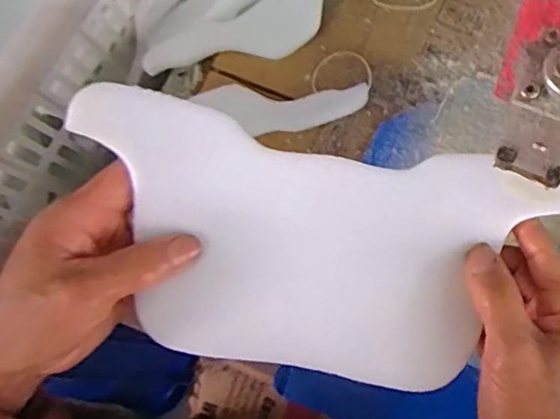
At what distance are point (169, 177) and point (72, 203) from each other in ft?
0.16

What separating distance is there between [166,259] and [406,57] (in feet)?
1.09

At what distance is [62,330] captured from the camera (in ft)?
1.06

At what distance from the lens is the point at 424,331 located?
31.9 centimetres

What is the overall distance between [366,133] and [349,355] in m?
0.27

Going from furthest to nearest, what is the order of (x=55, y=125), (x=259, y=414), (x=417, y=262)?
(x=55, y=125)
(x=259, y=414)
(x=417, y=262)

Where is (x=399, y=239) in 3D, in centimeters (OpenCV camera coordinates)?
(6.6, 1.6, 32.2)

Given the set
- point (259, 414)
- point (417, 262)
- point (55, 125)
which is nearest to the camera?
point (417, 262)

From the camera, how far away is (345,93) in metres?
0.54

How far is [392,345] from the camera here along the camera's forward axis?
322 mm

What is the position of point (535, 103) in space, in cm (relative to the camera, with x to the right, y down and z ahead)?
(9.2, -3.9, 20.2)

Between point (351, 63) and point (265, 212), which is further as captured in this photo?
point (351, 63)

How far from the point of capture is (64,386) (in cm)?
92.6

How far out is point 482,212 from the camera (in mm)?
312

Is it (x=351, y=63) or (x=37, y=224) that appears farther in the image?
(x=351, y=63)

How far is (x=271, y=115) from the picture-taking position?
55.2cm

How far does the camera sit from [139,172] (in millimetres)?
337

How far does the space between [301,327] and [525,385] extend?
12.3cm

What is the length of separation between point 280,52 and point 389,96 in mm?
114

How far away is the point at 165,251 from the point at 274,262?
5.7cm

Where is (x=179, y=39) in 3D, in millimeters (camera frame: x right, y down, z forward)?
(-90, -159, 584)

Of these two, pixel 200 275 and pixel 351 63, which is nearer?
pixel 200 275

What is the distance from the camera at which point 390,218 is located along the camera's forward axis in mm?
323
